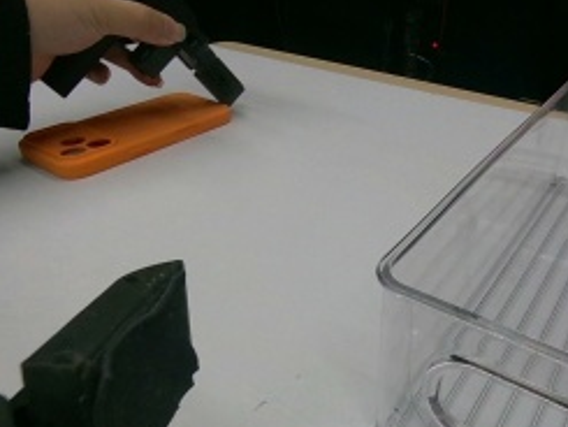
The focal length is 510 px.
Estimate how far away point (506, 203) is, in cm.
23.6
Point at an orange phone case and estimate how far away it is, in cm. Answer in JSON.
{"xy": [79, 147], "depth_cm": 35.0}
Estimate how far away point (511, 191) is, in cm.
23.7
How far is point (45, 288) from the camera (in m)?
0.242
